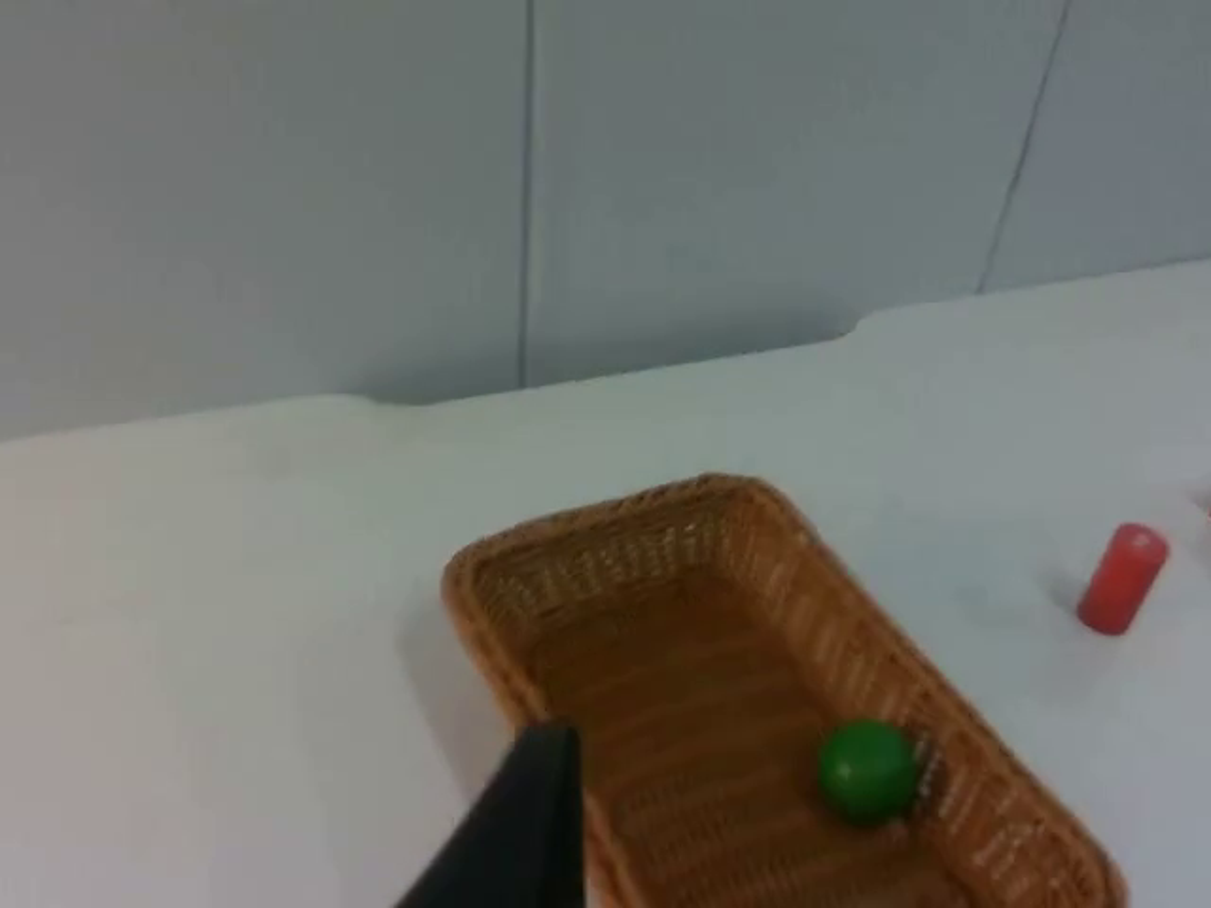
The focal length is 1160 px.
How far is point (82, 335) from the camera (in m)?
0.697
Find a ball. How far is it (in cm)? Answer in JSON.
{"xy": [869, 770], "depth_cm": 51.0}
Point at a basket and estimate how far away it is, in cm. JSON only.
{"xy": [623, 513], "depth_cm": 61.8}
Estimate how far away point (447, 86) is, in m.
0.685
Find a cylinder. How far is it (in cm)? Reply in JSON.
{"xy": [1121, 576], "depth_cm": 64.0}
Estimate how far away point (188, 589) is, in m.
0.617
